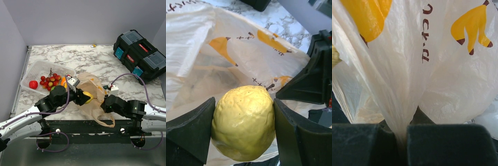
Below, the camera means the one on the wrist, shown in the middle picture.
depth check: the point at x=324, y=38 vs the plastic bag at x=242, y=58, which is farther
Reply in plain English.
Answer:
The plastic bag at x=242, y=58 is further away.
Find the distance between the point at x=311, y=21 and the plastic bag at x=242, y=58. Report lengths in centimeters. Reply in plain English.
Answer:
Roughly 56.8 cm.
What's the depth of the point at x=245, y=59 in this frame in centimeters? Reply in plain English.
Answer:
Close to 22.0 cm.
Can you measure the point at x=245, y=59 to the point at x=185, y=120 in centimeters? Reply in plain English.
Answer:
Roughly 15.1 cm.
